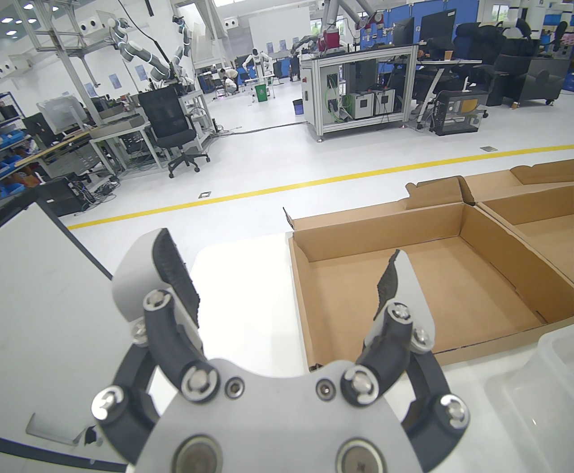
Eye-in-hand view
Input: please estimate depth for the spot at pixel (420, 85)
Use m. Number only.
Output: 2.62
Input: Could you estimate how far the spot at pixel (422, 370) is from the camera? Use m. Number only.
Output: 0.07
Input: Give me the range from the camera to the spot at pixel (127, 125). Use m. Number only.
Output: 2.89
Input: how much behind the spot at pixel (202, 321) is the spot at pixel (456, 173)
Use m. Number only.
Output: 1.46
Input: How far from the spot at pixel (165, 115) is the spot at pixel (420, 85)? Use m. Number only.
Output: 3.32
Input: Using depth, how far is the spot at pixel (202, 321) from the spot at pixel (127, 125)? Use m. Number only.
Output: 3.69
